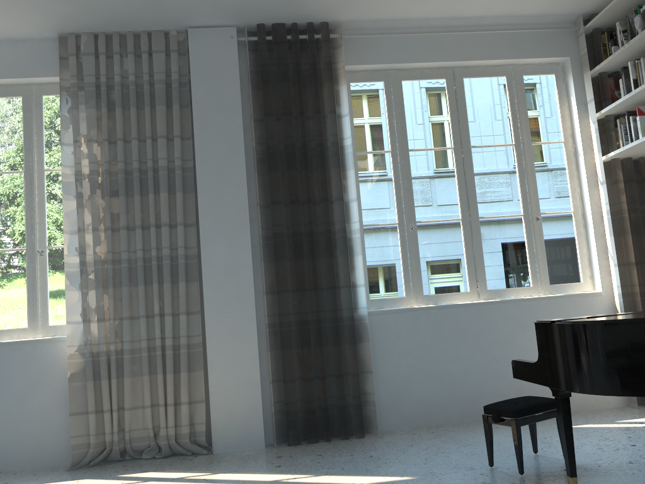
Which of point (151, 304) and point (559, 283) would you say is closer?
point (151, 304)

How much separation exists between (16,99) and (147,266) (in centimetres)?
172

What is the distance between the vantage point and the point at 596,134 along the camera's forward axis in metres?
4.57

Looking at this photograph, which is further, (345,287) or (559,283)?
(559,283)

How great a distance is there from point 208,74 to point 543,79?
2.84m

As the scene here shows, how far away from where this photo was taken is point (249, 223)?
4213mm

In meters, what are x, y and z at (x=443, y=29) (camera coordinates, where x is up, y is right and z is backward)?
(1.83, 1.01, -4.68)

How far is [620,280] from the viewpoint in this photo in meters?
4.54

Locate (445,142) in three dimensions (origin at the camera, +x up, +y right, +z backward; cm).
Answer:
(89, 103, -467)

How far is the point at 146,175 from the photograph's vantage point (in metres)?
4.27

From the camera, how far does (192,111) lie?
440 centimetres

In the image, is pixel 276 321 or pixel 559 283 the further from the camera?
pixel 559 283

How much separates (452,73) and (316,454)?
3246 millimetres

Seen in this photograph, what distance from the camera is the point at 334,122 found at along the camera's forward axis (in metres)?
4.36

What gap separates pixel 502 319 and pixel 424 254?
80 cm

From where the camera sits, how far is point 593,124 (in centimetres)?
461

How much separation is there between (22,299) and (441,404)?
129 inches

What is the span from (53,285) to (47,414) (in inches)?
37.2

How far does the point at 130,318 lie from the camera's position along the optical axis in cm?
409

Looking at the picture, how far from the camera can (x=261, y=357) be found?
4224mm

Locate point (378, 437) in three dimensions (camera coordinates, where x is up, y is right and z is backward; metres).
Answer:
(-1.38, 0.41, -4.07)
